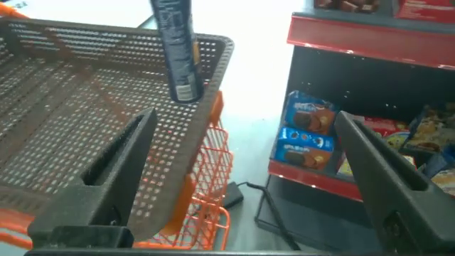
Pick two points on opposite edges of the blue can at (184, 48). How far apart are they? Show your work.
Real size ≈ 5.3 cm
Endpoints: (164, 52), (198, 47)
Size in pixels = √((198 − 164)² + (52 − 47)²) = 34 px
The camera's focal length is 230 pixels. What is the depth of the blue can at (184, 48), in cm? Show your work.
Distance from the camera = focal length × real size ÷ size in pixels = 230 × 5.3 ÷ 34 = 35.9 cm
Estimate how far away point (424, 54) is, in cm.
28.2
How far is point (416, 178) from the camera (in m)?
0.08
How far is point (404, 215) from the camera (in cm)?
7.6
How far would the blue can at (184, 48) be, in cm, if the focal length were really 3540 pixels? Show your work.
Distance from the camera = focal length × real size ÷ size in pixels = 3540 × 5.3 ÷ 34 = 551.8 cm
